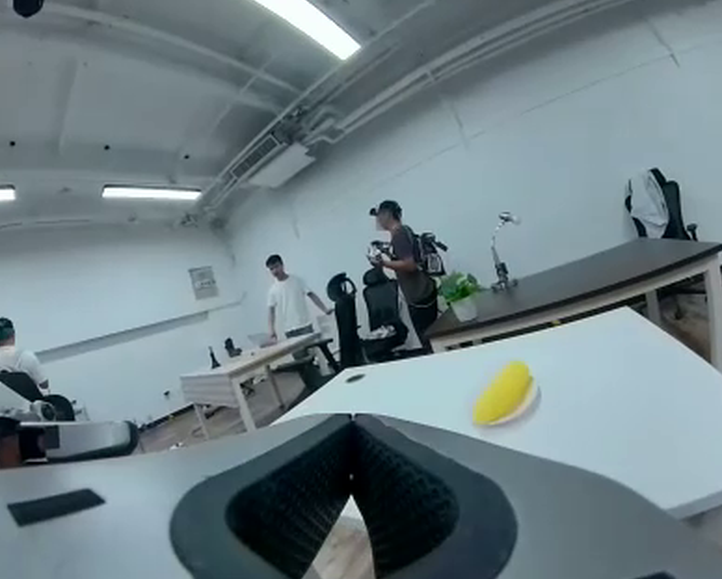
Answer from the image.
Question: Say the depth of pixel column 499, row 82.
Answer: 253.4 cm

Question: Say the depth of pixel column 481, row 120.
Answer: 273.4 cm

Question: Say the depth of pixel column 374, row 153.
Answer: 349.3 cm

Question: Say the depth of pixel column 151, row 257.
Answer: 419.2 cm

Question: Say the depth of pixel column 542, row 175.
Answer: 251.7 cm

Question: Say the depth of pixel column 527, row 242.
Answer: 272.1 cm

